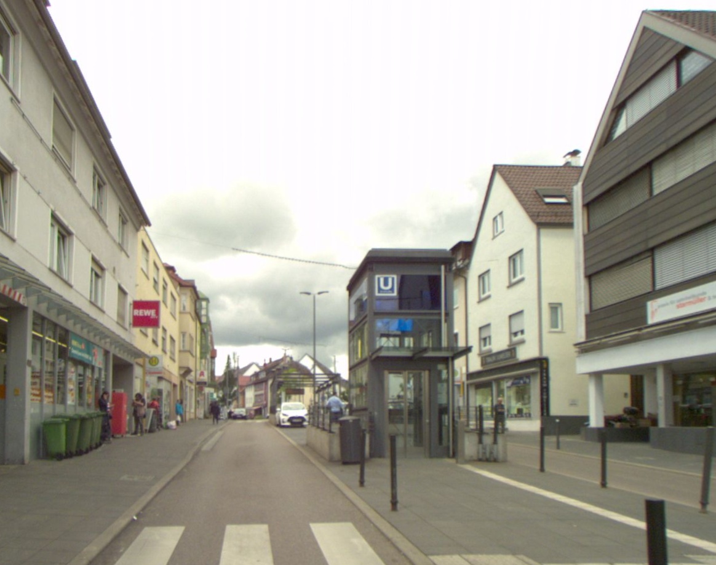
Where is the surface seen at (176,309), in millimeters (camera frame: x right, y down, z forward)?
(-12213, 1680, 36159)

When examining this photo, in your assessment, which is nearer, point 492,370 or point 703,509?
point 703,509

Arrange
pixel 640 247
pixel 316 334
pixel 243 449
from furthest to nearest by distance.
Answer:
pixel 316 334 → pixel 640 247 → pixel 243 449

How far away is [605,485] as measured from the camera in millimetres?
11466

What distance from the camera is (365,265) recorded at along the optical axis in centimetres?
1415

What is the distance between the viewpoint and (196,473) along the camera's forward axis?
11.6 metres

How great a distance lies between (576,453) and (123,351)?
1552 centimetres

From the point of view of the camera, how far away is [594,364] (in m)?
22.4

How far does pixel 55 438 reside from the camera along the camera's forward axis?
11.3 m

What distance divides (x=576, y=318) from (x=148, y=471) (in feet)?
68.8

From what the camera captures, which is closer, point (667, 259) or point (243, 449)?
point (243, 449)

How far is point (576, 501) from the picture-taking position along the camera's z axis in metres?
9.20

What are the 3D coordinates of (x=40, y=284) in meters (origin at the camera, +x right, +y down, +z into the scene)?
(-7.20, -0.04, 11.84)

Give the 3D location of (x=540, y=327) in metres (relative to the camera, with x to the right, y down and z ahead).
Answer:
(7.62, 2.19, 26.58)

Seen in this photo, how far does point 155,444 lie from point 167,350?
15.5 m

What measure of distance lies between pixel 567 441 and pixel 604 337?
436 centimetres

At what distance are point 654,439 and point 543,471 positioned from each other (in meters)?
7.26

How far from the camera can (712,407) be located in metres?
20.9

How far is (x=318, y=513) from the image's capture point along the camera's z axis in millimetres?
7608

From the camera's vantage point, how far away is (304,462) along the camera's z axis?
45.0 feet

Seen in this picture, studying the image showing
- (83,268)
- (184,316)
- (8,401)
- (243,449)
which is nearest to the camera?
(8,401)

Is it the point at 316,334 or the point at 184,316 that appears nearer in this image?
the point at 316,334

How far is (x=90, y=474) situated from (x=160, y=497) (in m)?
2.96
